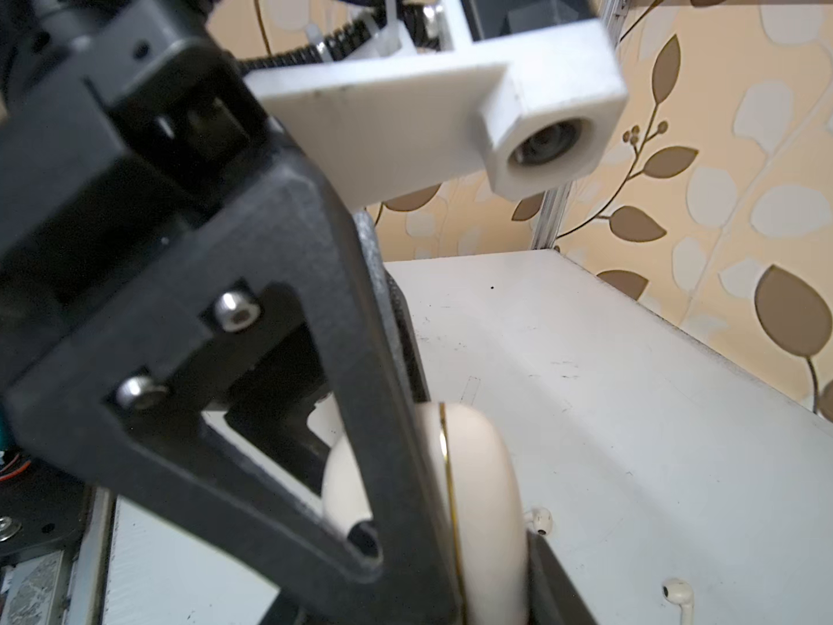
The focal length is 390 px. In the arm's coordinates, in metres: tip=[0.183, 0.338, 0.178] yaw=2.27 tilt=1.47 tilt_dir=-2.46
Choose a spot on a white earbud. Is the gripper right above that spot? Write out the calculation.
White earbud: pixel (675, 588)
Where the gripper would land: (420, 559)
Error right in the picture ≈ 0.208 m
Error up in the picture ≈ 0.087 m (measured parallel to the ground, though from here the point appears below the landing spot)
Picture right, in the arm's axes = (cos(yaw), sin(yaw)) = (cos(2.27), sin(2.27)) = (-0.644, 0.765)
Picture up, in the arm's axes = (-sin(yaw), cos(yaw)) = (-0.765, -0.644)
Move = error right × picture right + error up × picture up = 0.208 × (-0.644, 0.765) + 0.087 × (-0.765, -0.644) = (-0.201, 0.103) m
Target = tip + move = (0.183, 0.338) + (-0.201, 0.103) = (-0.018, 0.441) m
Distance to move = √((-0.201)² + 0.103²) = 0.226 m
Lined up (within 0.02 m)? 0.226 ≥ 0.02, so no
